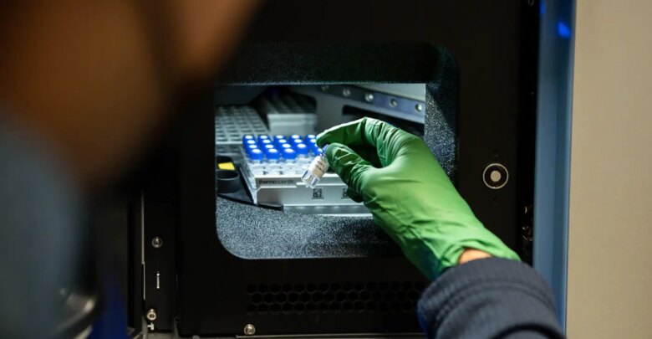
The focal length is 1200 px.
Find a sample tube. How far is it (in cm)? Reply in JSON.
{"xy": [315, 170], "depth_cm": 78.4}
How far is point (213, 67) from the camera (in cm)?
68.6
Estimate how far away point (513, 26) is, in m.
0.698
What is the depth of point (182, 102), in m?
0.687
